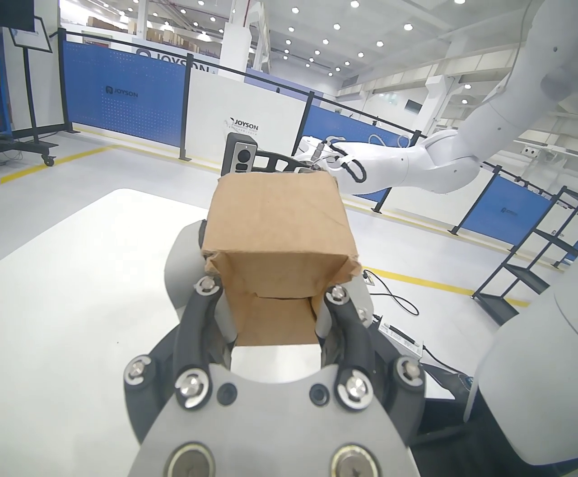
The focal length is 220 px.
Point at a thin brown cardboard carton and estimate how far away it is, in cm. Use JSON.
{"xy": [280, 240], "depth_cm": 9.7}
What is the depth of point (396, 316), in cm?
140.0
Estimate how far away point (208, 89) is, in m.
2.398
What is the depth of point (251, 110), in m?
2.517
